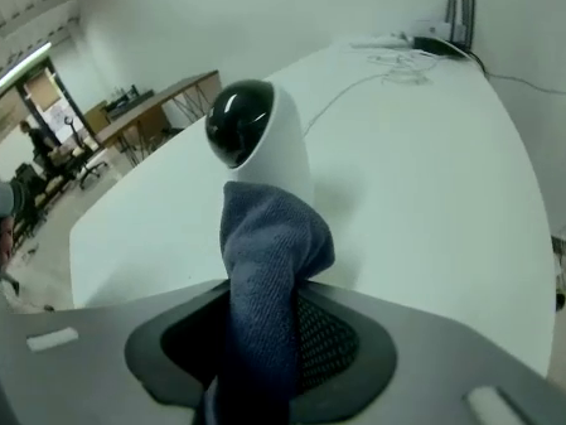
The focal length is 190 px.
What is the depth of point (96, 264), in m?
0.178
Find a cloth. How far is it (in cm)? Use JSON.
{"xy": [275, 241], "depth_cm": 7.9}
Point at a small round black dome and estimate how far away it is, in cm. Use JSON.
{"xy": [238, 115], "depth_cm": 10.1}
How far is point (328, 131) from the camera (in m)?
0.233
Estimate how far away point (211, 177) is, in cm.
23.4
